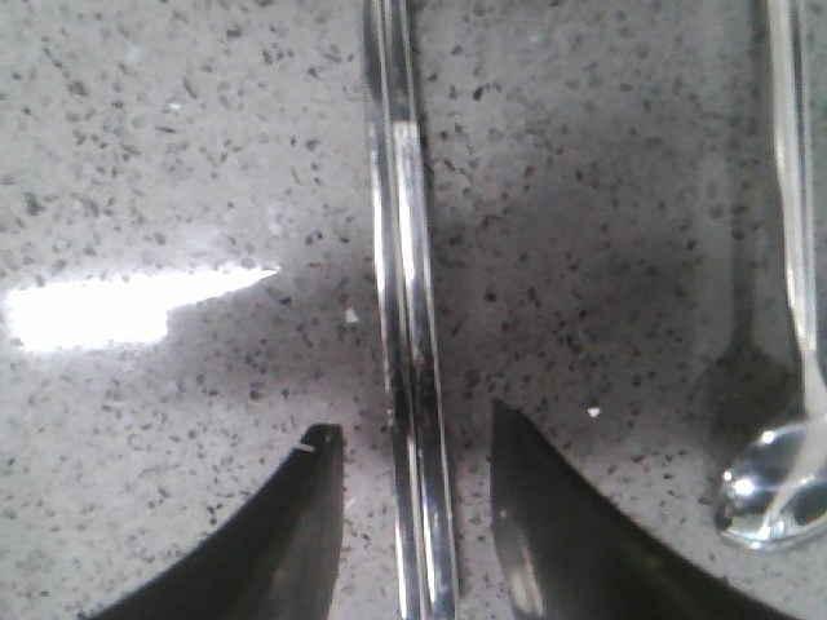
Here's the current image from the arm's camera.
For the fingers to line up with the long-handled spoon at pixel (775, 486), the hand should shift eight centimetres right.
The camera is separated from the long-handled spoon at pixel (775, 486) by fourteen centimetres.
